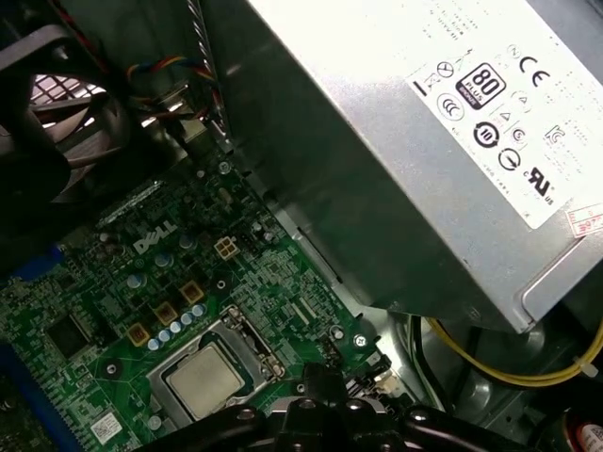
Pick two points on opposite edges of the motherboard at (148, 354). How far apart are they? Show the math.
True size ≈ 16.2 cm
Edge pixels: (61, 420), (297, 244)
Size in the image = √((297 - 61)² + (420 - 244)²) = 294 px
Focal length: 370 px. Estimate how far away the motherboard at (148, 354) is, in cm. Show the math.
Distance from the camera = focal length × true size / size in the image = 370 × 16.2 / 294 = 20.4 cm
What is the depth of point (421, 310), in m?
0.135
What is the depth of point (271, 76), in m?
0.111
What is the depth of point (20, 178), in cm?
11.8
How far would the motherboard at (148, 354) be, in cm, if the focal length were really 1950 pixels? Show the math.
Distance from the camera = focal length × true size / size in the image = 1950 × 16.2 / 294 = 107.4 cm
